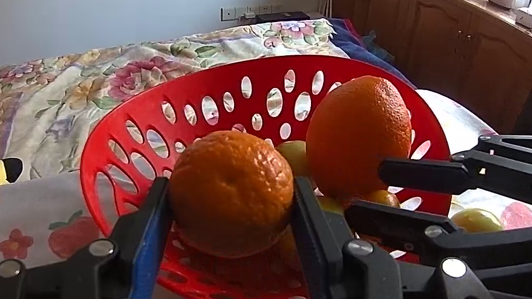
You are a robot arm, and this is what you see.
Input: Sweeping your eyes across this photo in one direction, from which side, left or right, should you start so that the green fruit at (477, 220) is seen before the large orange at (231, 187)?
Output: right
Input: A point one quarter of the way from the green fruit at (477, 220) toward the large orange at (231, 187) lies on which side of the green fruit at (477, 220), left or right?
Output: left
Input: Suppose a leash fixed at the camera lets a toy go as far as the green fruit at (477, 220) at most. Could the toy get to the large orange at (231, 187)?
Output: yes
